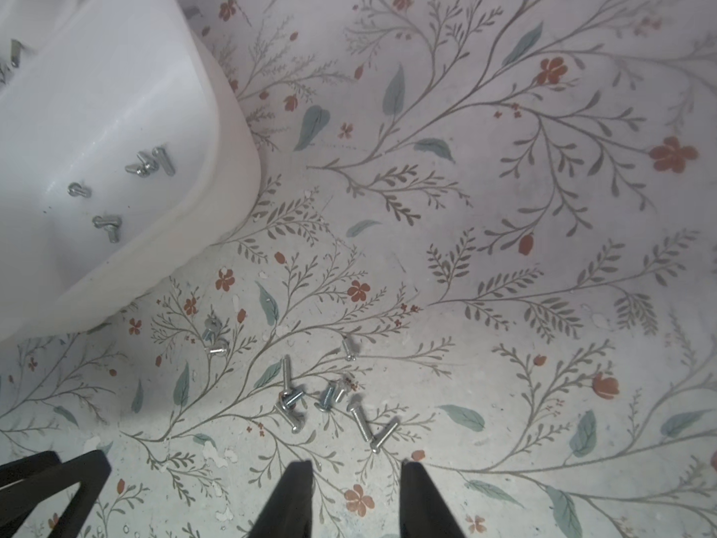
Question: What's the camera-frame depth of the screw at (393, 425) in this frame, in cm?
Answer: 20.5 centimetres

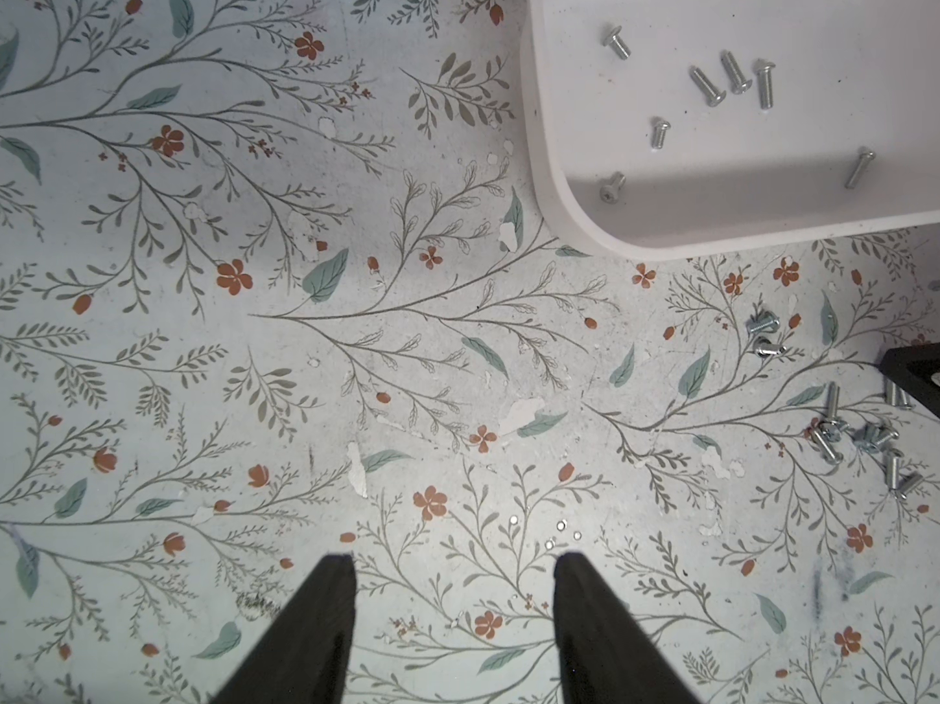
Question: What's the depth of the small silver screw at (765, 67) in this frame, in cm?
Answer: 25.4 centimetres

